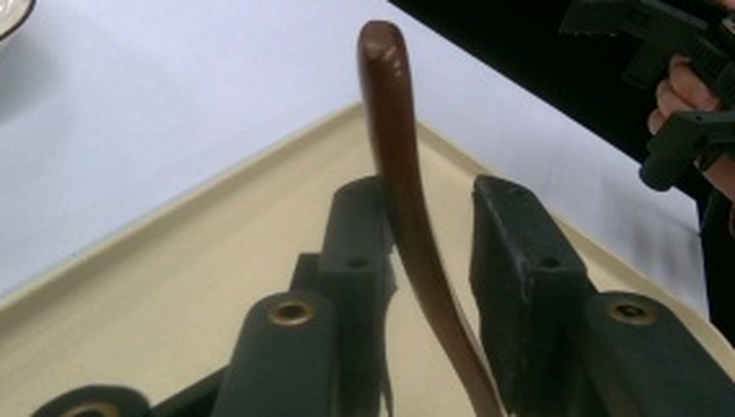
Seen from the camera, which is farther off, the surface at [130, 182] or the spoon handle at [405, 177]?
surface at [130, 182]

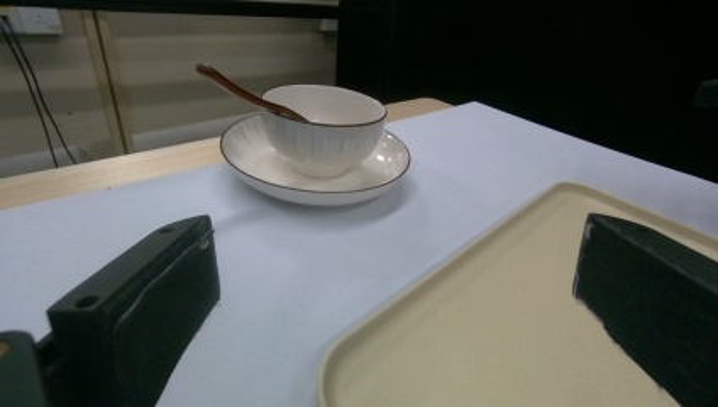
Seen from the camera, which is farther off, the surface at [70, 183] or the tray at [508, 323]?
surface at [70, 183]

